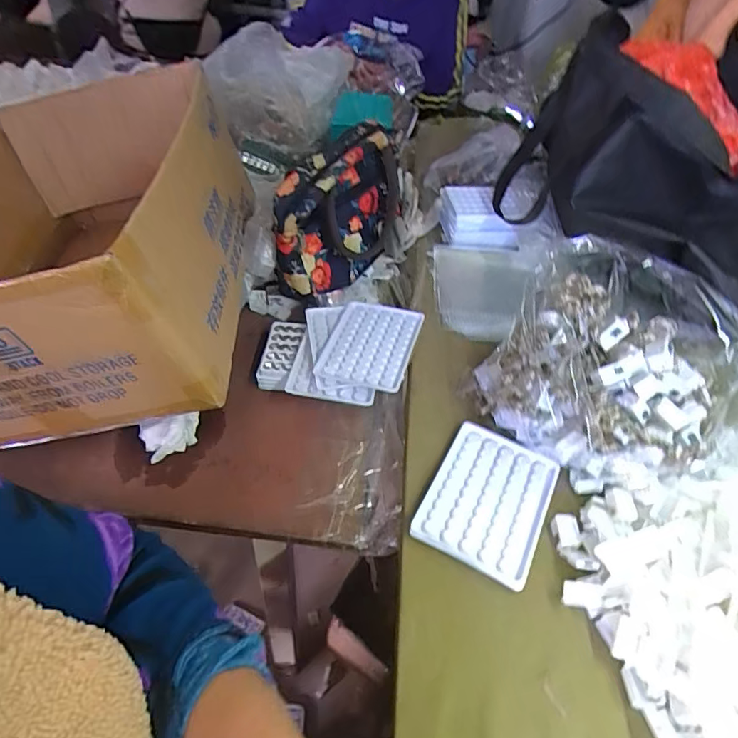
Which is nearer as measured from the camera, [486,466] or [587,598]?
[587,598]

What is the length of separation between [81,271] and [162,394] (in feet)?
0.422

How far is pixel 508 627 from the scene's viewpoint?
1.188 ft

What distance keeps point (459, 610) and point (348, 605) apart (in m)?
0.621

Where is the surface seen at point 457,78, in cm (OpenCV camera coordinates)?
(24.7, -80.7, 140.5)

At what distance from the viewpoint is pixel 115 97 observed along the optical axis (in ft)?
2.100

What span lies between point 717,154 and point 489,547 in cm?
46.9

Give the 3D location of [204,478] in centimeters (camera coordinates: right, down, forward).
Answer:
(-15.6, 10.4, 47.9)

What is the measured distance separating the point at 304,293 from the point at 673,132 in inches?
16.63

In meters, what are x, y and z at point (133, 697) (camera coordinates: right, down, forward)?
(-0.120, 0.167, 0.258)

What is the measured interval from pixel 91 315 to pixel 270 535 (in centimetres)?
23.7

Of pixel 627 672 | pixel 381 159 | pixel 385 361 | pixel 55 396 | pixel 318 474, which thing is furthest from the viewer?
pixel 381 159

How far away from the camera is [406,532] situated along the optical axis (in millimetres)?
406

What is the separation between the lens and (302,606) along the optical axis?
1055mm

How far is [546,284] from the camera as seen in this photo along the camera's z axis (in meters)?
0.456

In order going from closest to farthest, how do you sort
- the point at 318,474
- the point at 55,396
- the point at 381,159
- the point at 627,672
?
1. the point at 627,672
2. the point at 55,396
3. the point at 318,474
4. the point at 381,159

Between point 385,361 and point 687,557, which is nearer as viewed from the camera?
point 687,557

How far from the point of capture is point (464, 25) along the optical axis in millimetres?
1294

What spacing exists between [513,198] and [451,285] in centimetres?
19.9

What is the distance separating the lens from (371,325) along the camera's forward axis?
588mm

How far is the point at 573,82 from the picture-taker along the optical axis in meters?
0.611

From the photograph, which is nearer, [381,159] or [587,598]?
[587,598]

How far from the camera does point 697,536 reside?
1.263ft
